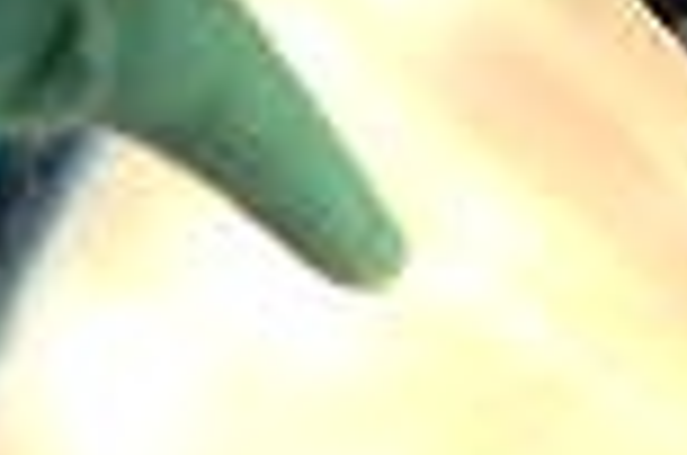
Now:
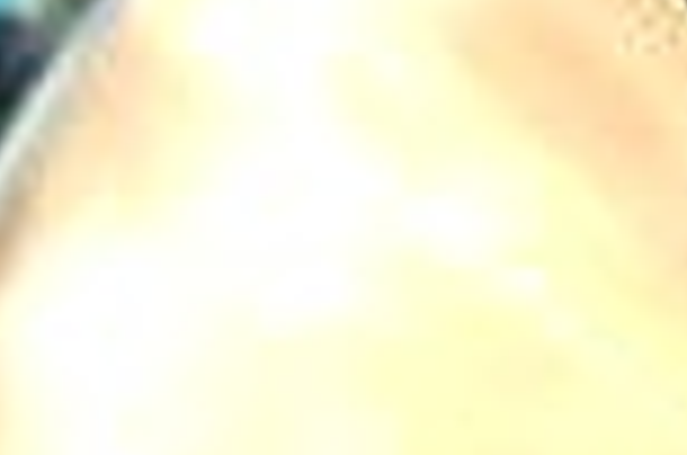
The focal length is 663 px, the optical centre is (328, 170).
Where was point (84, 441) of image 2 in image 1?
out of view
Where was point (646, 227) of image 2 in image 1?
[644, 254]
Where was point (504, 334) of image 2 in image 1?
[513, 374]
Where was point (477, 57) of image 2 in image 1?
[464, 109]
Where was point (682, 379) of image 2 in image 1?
out of view
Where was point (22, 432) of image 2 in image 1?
out of view
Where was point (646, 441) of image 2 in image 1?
out of view
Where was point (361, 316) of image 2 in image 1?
[372, 372]
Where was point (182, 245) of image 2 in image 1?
[194, 319]
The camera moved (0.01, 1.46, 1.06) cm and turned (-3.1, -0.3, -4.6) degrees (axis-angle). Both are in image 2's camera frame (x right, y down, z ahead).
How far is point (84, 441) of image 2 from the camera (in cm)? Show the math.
Match in image 1: out of view, so can't triangulate
Depth ≈ 29.4 cm
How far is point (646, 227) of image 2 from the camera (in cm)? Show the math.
Match in image 1: (644, 254)
Lens distortion: too large to triangulate
Depth ≈ 45.7 cm
